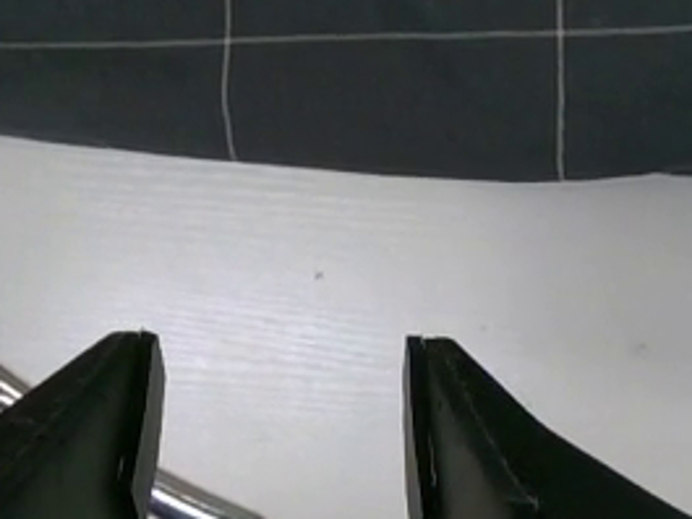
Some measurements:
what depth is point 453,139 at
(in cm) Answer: 29.1 cm
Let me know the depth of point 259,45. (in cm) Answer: 29.8 cm
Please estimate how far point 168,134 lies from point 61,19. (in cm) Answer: 4.9 cm
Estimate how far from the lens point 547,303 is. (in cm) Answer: 31.0 cm
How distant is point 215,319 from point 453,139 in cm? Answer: 10.3 cm
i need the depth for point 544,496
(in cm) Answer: 8.8 cm
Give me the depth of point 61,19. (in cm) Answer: 31.0 cm
